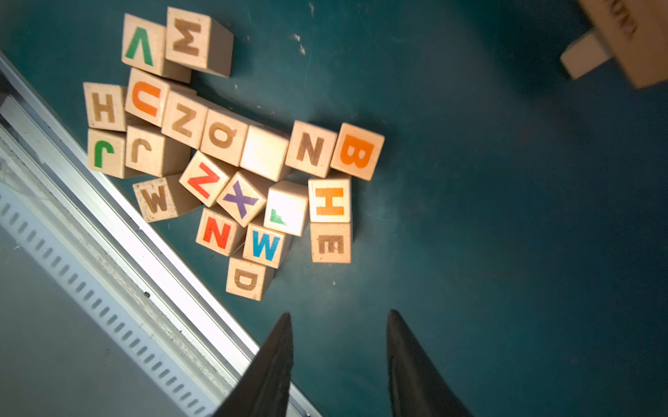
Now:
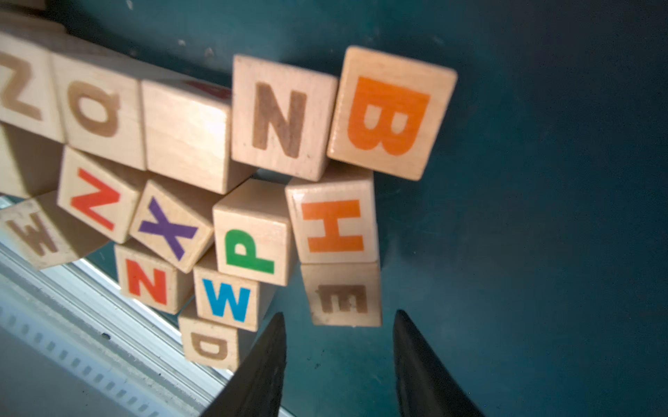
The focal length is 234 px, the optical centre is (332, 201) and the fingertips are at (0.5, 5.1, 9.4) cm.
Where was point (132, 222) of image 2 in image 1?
[220, 194]
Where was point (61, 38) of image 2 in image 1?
[202, 99]
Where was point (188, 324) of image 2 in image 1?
[235, 262]
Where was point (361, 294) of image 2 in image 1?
[340, 241]
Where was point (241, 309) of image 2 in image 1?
[271, 252]
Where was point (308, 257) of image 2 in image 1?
[315, 218]
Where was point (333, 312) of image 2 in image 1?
[324, 253]
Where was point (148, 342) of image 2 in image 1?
[180, 300]
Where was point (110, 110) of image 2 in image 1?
[229, 136]
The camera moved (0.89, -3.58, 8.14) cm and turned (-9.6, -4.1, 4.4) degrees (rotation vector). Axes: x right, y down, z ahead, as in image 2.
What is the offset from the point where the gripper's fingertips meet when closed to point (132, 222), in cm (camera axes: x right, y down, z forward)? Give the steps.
Same point in image 1: (220, 194)
Lens distortion: small
With the camera's turn undone = (220, 194) rotated by (9.6, 4.1, -4.4) degrees = (237, 163)
Shift in x = 237 - 132 = 105 px
Pixels from centre = 237 - 332 = -95 px
Depth = (focal length · move right - pixels from centre · move ahead) / shift = (234 · 0.89 - (-95) · 8.14) / 105 = (208.26 - (-773.3)) / 105 = 981.56 / 105 = 9.3 cm
Right of the camera = (x - centre x) · depth / focal length = (132 - 332) · 9.3 / 234 = -7.9 cm
Down from the camera = (y - centre y) · depth / focal length = (222 - 201) · 9.3 / 234 = 0.8 cm
From the fingertips = (right, down, depth) - fingertips = (-7.9, 0.8, 9.3) - (0.5, 5.1, 9.4) = (-8.4, -4.3, -0.1) cm
Would the fingertips close on that exact spot? no
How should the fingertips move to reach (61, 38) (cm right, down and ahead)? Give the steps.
Same point in image 1: (202, 99)
Lens distortion: small
With the camera's turn undone = (202, 99) rotated by (9.6, 4.1, -4.4) degrees = (204, 64)
Shift in x = 204 - 61 = 143 px
Pixels from centre = 204 - 332 = -128 px
Depth = (focal length · move right - pixels from centre · move ahead) / shift = (234 · 0.89 - (-128) · 8.14) / 143 = (208.26 - (-1041.92)) / 143 = 1250.18 / 143 = 8.7 cm
Right of the camera ≈ -10.2 cm
Down from the camera ≈ -5.7 cm
From the fingertips = (right, down, depth) - fingertips = (-10.2, -5.7, 8.7) - (0.5, 5.1, 9.4) = (-10.7, -10.8, -0.7) cm
Would the fingertips close on that exact spot? no
